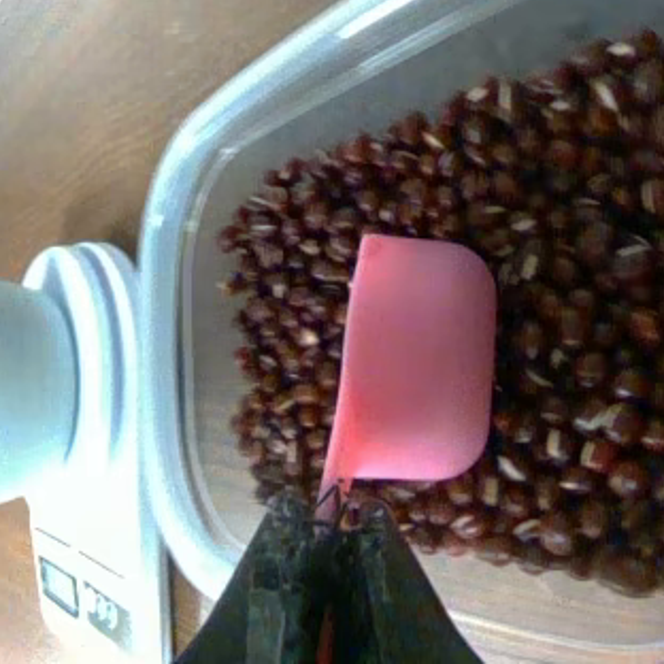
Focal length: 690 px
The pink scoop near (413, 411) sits 4.7 inches from the camera.
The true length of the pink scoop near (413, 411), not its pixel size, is 1.7 inches.
